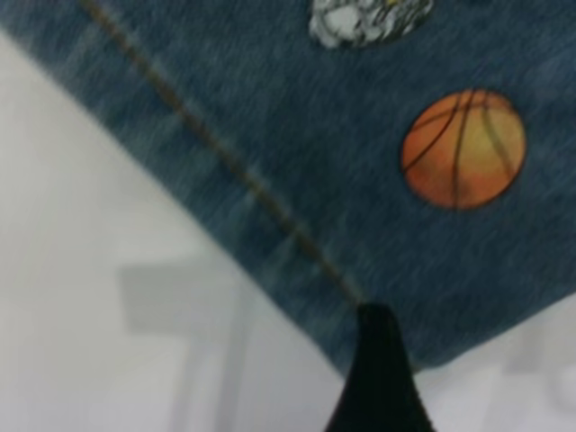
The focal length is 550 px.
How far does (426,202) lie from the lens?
141 mm

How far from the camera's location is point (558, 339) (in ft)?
0.558

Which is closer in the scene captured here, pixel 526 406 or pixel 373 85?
pixel 373 85

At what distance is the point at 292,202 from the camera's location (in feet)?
0.462

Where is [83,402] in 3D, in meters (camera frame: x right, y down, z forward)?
(-0.061, 0.053, 0.162)

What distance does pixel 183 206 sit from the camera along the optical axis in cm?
14.0

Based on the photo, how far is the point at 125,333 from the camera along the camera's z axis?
0.154 meters

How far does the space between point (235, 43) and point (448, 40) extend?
0.049 m

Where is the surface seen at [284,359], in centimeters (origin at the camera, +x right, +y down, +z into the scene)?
(-0.3, 4.1, 16.3)

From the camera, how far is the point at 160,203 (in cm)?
13.9

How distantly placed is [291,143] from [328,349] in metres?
0.060

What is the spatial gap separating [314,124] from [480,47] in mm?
42

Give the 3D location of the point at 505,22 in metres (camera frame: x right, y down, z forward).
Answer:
(0.048, -0.046, 0.127)

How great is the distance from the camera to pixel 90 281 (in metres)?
0.146

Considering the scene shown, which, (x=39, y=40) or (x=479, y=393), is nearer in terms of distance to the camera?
(x=39, y=40)

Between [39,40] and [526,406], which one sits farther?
[526,406]

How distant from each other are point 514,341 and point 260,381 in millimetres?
77

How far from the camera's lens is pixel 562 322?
167 mm

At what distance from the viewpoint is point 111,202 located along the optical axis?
0.138 m

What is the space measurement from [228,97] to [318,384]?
0.090 m

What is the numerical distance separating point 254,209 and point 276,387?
2.34 inches
